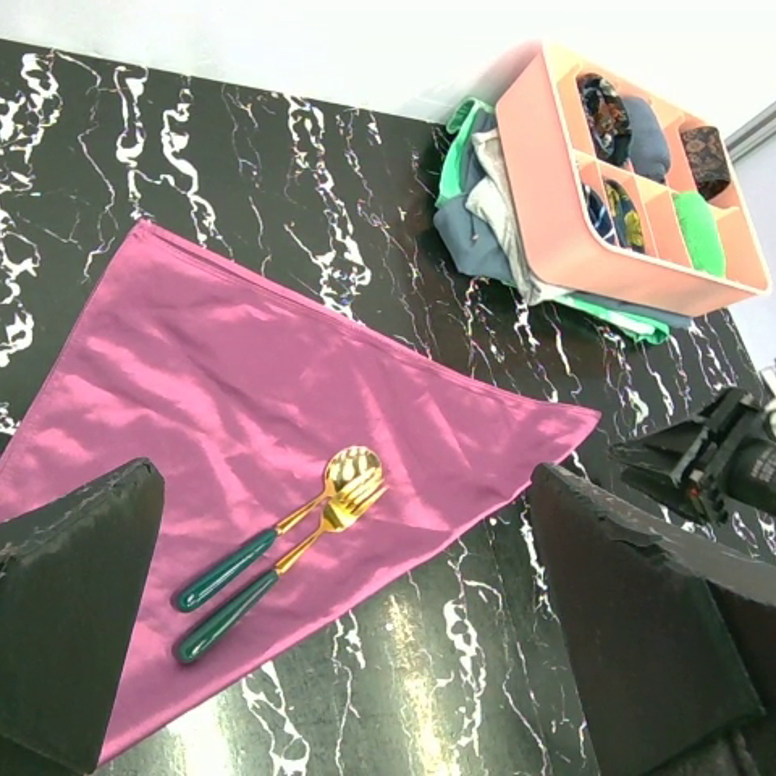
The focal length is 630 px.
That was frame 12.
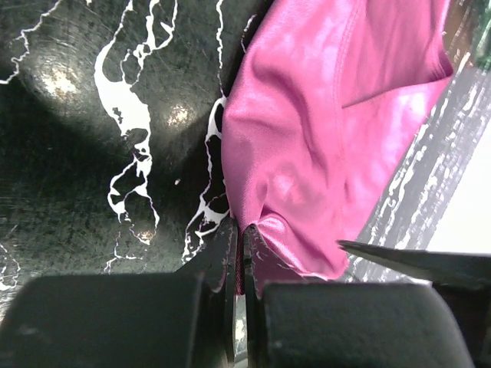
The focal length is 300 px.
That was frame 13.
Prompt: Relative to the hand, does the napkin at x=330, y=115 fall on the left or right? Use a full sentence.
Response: Relative to my fingers, the napkin at x=330, y=115 is on my right.

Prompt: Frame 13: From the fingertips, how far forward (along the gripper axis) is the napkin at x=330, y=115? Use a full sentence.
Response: In the gripper's forward direction, the gap from the tips to the napkin at x=330, y=115 measures 9.2 cm.

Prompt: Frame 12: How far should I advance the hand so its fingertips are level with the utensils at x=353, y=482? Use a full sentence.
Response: The approach depth from the fingertips to the utensils at x=353, y=482 is about 17.8 cm.

